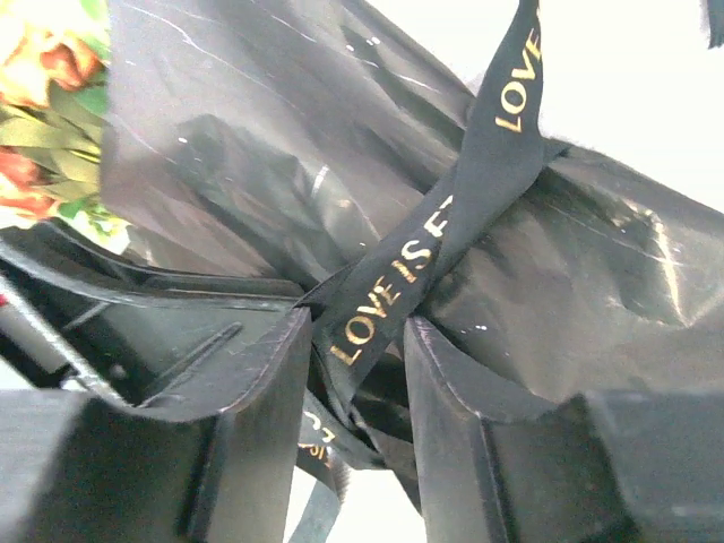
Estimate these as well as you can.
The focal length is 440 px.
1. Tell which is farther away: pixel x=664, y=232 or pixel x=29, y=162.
pixel x=29, y=162
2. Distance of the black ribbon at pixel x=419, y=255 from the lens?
0.139 m
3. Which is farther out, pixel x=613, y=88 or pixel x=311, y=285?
pixel x=311, y=285
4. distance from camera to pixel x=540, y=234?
0.141 m
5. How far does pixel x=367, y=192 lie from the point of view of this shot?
0.156 m
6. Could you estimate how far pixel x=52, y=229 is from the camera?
0.180 m
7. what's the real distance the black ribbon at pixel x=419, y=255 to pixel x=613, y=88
0.092 m
